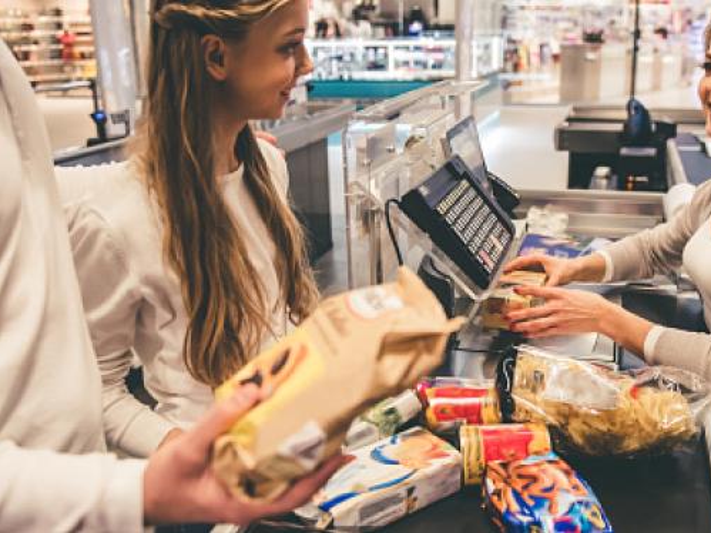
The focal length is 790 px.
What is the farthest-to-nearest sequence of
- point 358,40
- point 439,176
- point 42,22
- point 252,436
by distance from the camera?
point 42,22 → point 358,40 → point 439,176 → point 252,436

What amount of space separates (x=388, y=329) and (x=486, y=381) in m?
0.83

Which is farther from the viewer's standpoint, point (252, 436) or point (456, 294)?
point (456, 294)

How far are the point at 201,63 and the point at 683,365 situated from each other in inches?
41.9

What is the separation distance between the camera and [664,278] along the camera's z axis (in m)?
2.28

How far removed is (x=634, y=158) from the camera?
167 inches

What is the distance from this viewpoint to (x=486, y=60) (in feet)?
39.0

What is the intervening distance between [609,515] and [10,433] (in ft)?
2.60

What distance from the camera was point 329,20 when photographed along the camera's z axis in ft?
42.0

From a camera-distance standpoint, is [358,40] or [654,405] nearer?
[654,405]

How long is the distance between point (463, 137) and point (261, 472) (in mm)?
1526

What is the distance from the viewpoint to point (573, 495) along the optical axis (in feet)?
3.43

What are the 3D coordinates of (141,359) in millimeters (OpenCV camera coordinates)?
(-378, 166, 1430)

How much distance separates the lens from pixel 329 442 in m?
0.67

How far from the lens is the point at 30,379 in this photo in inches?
33.2

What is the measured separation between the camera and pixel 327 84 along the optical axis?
11875 mm

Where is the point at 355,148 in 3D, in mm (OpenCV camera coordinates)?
(0, -224, 1511)

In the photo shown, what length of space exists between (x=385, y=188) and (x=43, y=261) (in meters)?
0.86

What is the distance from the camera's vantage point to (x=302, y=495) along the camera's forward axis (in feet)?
2.26

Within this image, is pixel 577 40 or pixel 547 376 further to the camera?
pixel 577 40

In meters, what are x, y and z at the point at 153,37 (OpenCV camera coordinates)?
(-0.32, -0.36, 1.28)

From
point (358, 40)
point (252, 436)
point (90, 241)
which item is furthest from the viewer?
point (358, 40)

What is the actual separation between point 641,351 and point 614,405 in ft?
1.34
